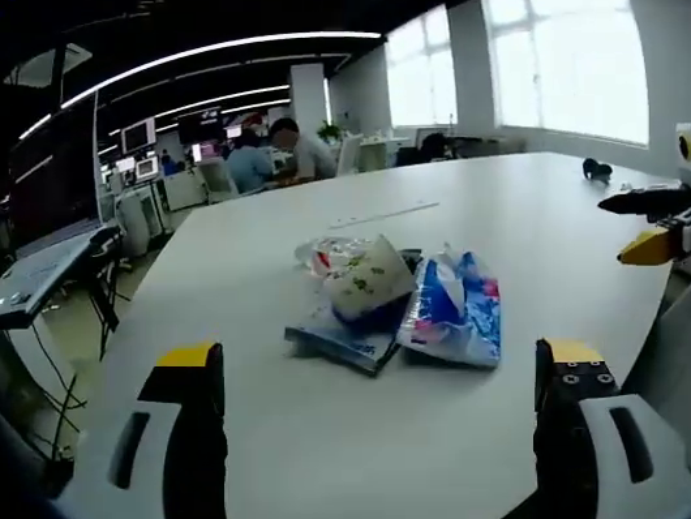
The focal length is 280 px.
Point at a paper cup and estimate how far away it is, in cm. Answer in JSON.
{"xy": [380, 278], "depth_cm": 26.1}
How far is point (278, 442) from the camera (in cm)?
16.3
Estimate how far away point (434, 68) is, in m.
3.387
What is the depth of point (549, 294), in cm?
30.3
